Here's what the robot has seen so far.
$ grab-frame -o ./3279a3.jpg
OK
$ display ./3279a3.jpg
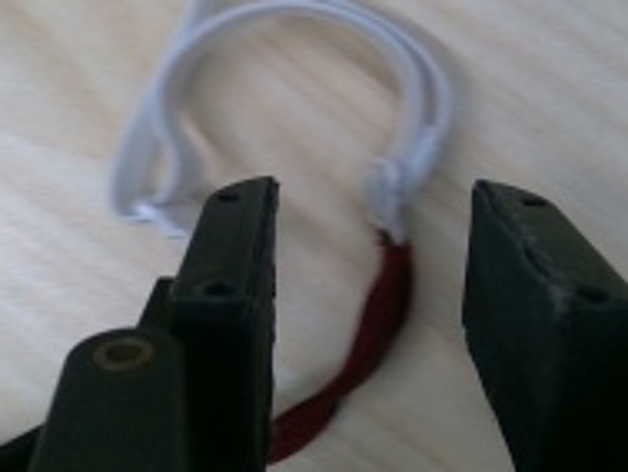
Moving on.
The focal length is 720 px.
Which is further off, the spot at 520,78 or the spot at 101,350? spot at 520,78
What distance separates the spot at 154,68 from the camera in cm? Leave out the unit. 13.6
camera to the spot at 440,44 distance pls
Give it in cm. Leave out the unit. 13.1
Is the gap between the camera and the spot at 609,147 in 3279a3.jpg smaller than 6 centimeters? No
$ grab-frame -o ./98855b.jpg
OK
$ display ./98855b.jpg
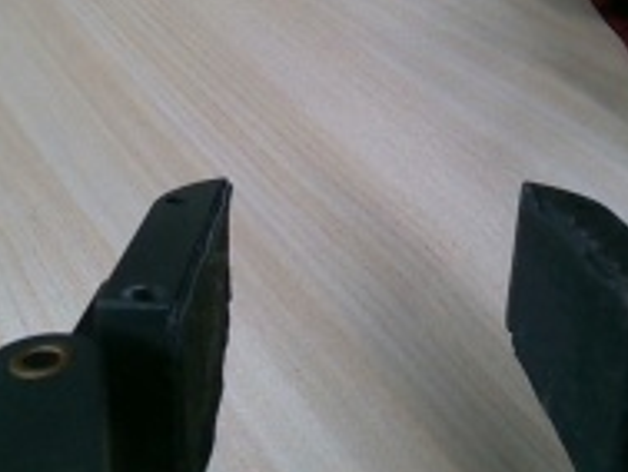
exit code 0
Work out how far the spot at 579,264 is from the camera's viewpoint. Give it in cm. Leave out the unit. 8.3
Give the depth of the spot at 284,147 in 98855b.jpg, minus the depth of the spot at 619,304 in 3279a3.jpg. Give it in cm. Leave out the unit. 10.5
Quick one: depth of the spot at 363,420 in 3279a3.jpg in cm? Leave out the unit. 13.7
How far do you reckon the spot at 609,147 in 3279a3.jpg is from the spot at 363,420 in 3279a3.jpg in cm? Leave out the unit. 6.7
